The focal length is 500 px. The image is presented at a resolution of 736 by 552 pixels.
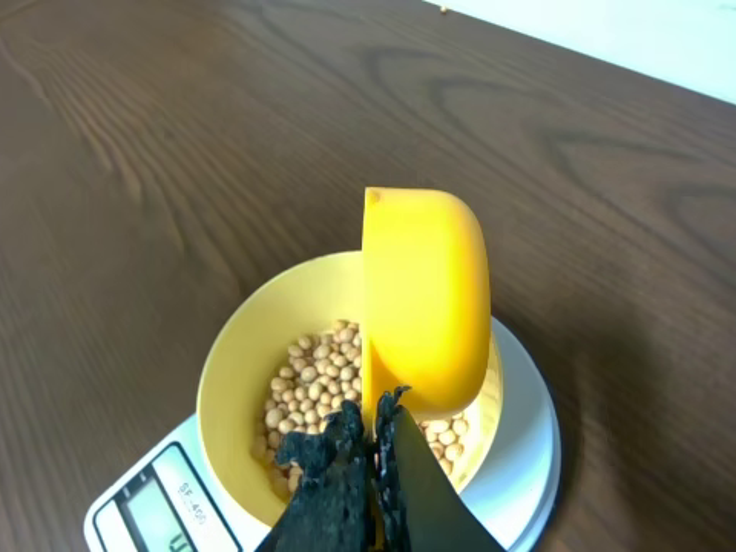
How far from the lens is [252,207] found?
0.375 m

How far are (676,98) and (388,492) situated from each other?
1.348ft

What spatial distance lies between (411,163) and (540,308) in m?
0.151

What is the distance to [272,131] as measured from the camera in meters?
0.426

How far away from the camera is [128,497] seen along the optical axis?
245 mm

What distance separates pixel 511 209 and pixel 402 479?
29.1 centimetres

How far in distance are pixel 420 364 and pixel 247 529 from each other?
16.2cm

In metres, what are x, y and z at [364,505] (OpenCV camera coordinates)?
(-0.001, 0.030, 0.066)

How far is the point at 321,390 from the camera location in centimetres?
22.5

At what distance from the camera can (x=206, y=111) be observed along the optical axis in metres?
0.461

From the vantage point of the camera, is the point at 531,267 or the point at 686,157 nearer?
the point at 531,267

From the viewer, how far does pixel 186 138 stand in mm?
440

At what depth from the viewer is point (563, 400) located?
257 millimetres

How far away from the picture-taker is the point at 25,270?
37.5 centimetres

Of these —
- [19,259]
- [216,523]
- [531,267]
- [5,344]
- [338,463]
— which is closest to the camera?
[338,463]

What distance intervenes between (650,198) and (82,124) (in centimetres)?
50.1

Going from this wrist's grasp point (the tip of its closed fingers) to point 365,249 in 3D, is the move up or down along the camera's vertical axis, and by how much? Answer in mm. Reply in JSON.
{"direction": "up", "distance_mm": 40}

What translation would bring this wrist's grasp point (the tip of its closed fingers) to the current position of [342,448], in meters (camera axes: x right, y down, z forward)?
(-0.002, -0.006, -0.012)

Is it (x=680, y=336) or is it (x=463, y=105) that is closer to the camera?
(x=680, y=336)

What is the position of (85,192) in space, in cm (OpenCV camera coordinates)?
(-24.3, -7.2, 41.9)

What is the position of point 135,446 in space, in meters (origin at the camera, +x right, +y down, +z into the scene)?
(-0.132, 0.097, 0.278)

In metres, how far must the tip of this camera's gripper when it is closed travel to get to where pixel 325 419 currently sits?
0.124

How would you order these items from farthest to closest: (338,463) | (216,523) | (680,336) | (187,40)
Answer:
(187,40) → (680,336) → (216,523) → (338,463)

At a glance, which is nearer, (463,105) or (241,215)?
(241,215)

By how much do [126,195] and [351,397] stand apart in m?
0.296

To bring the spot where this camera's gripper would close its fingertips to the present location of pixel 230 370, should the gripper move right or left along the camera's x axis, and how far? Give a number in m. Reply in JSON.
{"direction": "left", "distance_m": 0.057}

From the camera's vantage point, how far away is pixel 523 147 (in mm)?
367
